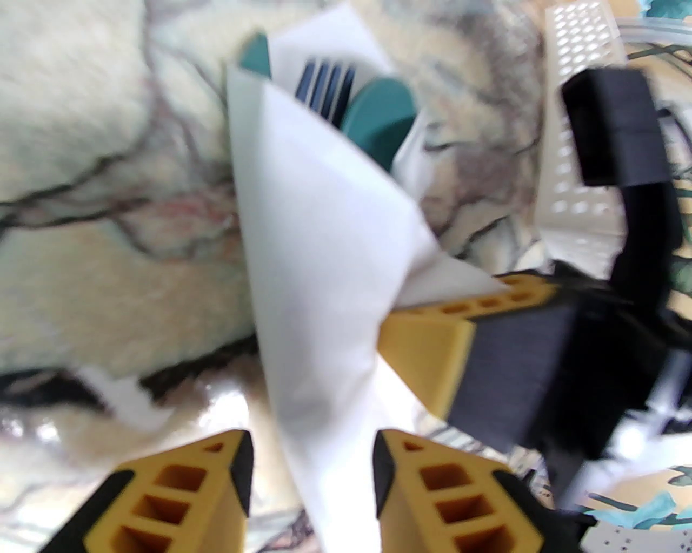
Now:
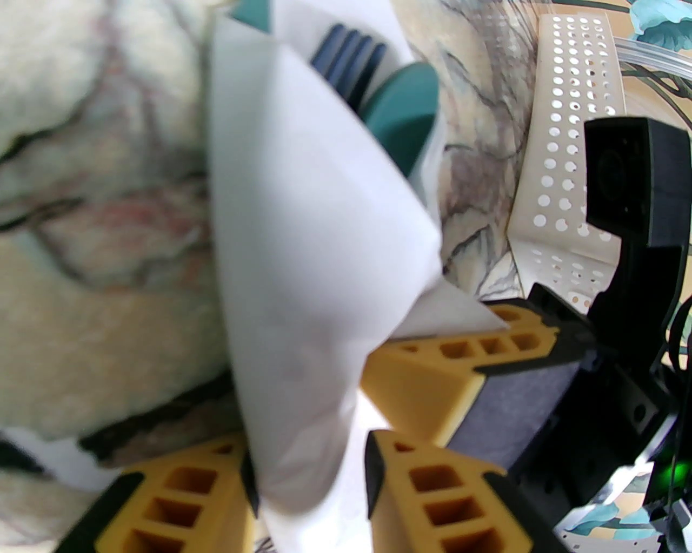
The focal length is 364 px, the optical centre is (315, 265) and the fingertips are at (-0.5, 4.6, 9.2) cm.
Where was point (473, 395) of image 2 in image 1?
[467, 342]
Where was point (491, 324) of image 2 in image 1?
[492, 287]
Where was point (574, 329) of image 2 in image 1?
[573, 282]
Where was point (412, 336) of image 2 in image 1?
[419, 303]
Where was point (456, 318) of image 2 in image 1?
[459, 285]
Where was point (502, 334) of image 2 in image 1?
[503, 294]
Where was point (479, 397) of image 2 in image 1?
[474, 344]
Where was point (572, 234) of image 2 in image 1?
[591, 214]
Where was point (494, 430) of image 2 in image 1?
[500, 381]
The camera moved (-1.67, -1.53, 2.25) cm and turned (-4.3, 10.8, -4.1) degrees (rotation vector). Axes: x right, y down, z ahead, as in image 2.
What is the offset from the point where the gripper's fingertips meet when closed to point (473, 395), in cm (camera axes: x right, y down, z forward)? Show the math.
In image 1: (467, 342)
Lens distortion: too large to triangulate
Depth ≈ 8.1 cm
Right of the camera ≈ 4.0 cm
Down from the camera ≈ 3.3 cm
Offset = (right, down, depth) - fingertips = (4.0, 3.3, 8.1) - (-0.5, 4.6, 9.2) = (4.5, -1.3, -1.1) cm
Would the fingertips close on that exact spot? maybe
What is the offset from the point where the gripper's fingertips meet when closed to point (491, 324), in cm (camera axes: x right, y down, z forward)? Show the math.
In image 1: (492, 287)
Lens distortion: small
Corrected for the turn = (492, 287) rotated by (4.3, -10.8, 4.1) degrees = (412, 268)
Parallax in x = 412 - 491 = -79 px
Pixels from centre = 412 - 315 = 97 px
Depth = (focal length · move right - pixels from centre · move ahead) / parallax = (364 · (-1.67) - 97 · 2.25) / (-79) = (-607.88 - 218.25) / (-79) = -826.13 / (-79) = 10.5 cm
Right of the camera ≈ 5.7 cm
Down from the camera ≈ 1.9 cm
Offset = (right, down, depth) - fingertips = (5.7, 1.9, 10.5) - (-0.5, 4.6, 9.2) = (6.2, -2.7, 1.3) cm
Would the fingertips close on that exact spot? no
